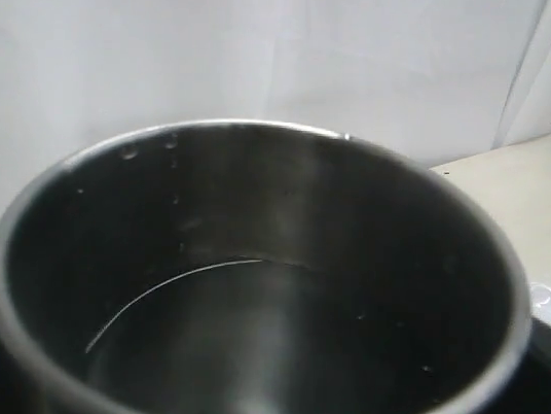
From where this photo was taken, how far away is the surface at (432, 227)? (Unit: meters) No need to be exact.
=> It's about 0.11 meters away.
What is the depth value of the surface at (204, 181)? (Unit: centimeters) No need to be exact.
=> 13 centimeters.
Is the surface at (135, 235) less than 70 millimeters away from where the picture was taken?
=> no
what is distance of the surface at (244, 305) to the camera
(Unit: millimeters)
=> The camera is 141 millimeters from the surface at (244, 305).
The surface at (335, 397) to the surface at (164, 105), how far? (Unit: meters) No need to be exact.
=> Looks like 0.33 meters.
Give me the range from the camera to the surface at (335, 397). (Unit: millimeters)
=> It's about 130 millimeters away.
